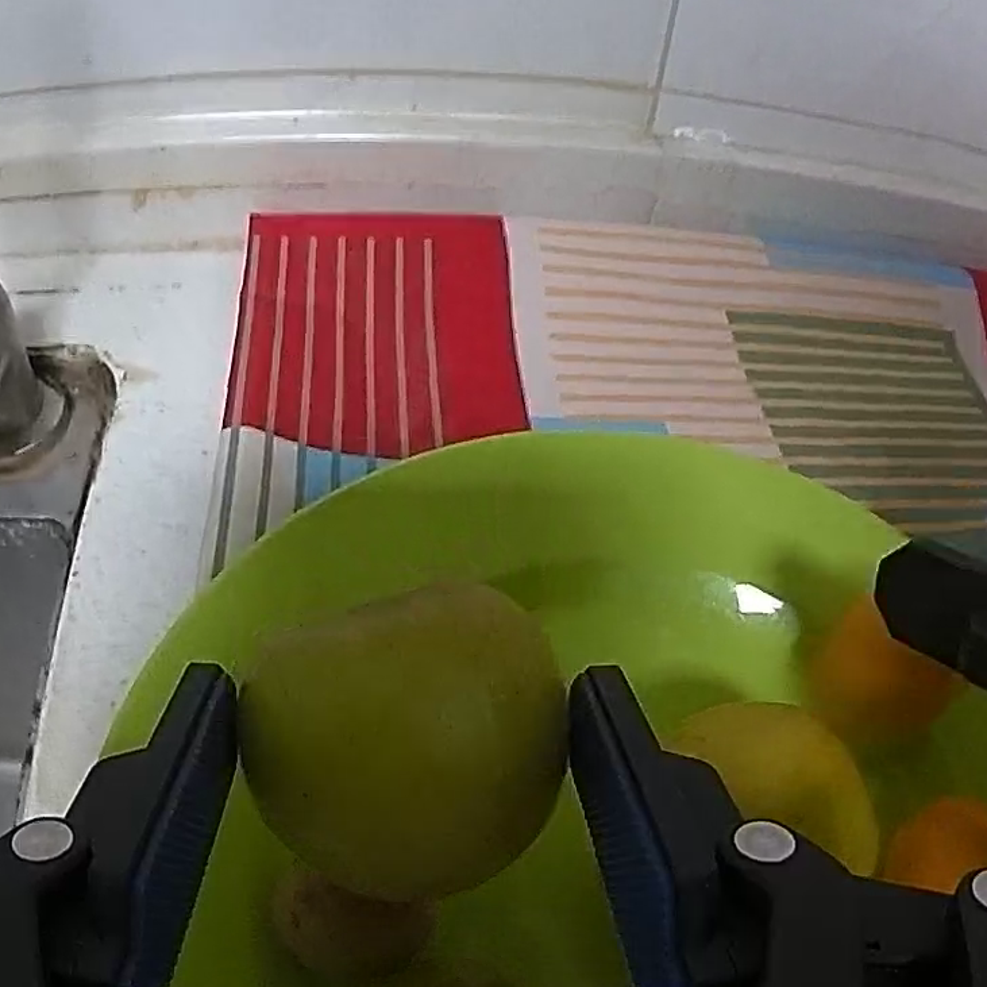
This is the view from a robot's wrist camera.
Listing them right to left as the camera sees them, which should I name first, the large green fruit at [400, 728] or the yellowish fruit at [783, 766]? the yellowish fruit
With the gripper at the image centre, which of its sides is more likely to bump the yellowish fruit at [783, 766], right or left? right
